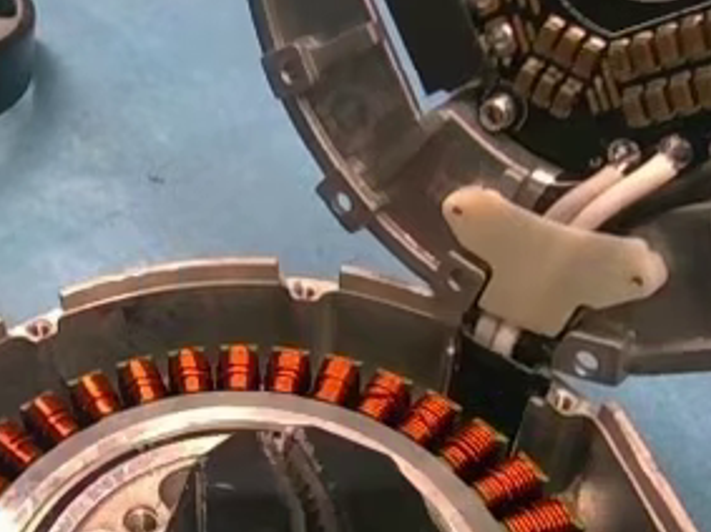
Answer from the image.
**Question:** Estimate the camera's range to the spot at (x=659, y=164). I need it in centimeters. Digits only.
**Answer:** 11

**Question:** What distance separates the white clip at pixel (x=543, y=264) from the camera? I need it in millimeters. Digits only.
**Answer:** 118

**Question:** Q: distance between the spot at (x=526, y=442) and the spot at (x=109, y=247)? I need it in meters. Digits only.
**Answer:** 0.09

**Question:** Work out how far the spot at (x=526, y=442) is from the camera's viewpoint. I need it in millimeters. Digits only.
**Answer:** 127

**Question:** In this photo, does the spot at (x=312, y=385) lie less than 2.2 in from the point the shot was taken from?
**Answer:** no

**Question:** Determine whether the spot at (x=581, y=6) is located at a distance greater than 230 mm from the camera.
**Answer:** no

